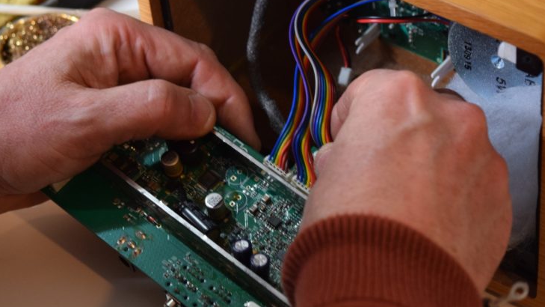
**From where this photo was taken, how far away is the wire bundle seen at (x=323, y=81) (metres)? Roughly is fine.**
Somewhere near 0.73 m.

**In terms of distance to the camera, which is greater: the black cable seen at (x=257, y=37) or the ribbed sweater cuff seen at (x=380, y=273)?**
I think the black cable.

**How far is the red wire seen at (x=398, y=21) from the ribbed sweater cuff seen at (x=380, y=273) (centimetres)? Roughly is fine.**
Looks like 23 cm.

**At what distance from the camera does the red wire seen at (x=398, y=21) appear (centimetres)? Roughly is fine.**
The depth is 75 cm.

